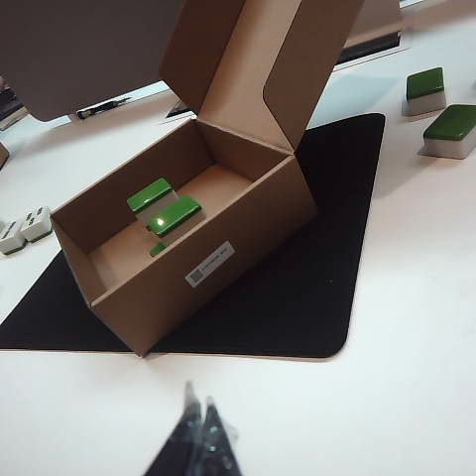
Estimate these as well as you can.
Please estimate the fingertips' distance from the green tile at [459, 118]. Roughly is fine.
About 35 cm straight-line.

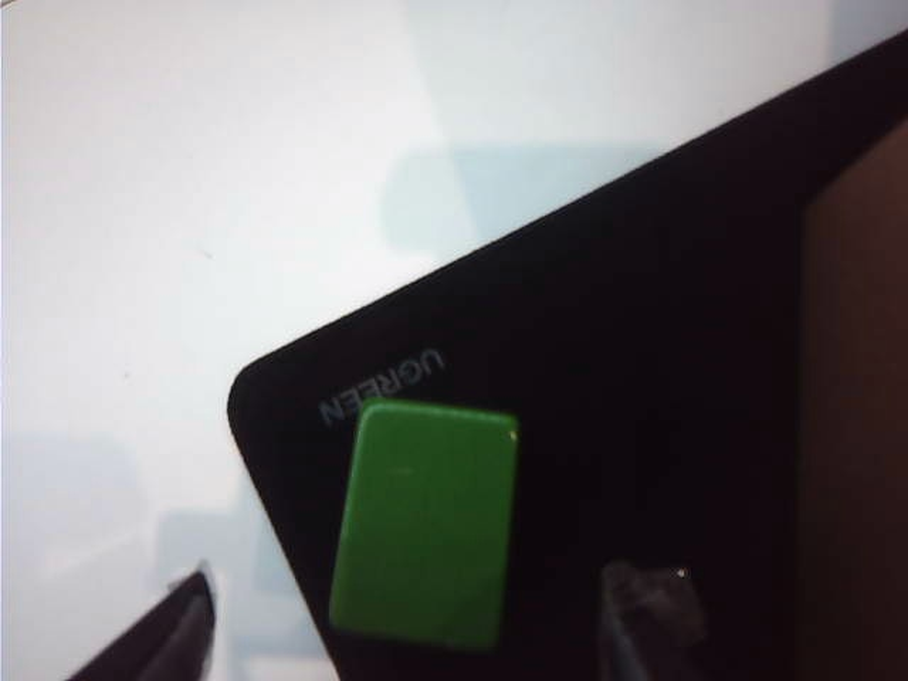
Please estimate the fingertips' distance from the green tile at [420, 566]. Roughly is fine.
About 3 cm straight-line.

